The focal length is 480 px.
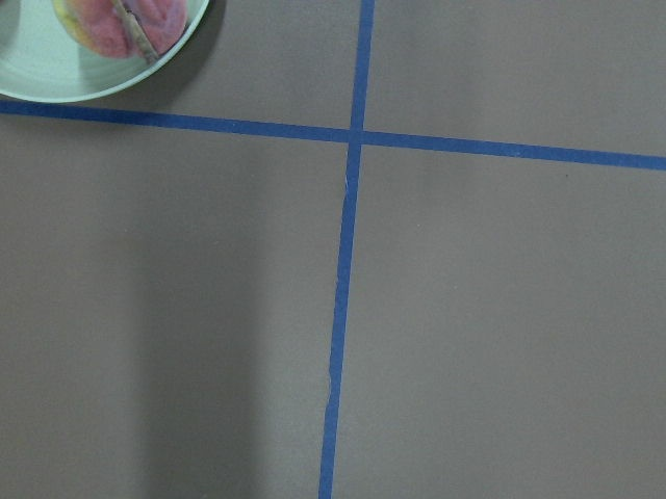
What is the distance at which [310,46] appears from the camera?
36.7 cm

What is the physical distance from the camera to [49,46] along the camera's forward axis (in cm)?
35.2

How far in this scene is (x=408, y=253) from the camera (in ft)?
1.23

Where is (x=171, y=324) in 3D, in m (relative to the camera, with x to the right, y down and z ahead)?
(-0.126, 0.060, 0.372)

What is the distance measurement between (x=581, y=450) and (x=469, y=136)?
0.27m

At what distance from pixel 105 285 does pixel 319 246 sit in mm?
167

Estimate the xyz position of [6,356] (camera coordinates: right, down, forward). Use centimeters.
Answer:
(-25.2, 8.4, 36.9)

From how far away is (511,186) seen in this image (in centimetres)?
37.6

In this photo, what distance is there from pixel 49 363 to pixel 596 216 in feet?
1.45

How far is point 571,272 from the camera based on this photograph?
0.38m

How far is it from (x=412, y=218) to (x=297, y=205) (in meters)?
0.09

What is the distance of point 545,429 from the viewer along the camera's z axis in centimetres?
38.6

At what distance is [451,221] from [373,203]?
0.06 m

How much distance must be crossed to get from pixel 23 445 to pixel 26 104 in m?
0.26

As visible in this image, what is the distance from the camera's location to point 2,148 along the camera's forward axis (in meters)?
0.36

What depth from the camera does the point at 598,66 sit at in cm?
37.5

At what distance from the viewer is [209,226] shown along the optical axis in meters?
0.37

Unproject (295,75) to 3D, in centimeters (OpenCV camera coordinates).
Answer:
(-2.9, -13.2, 36.7)
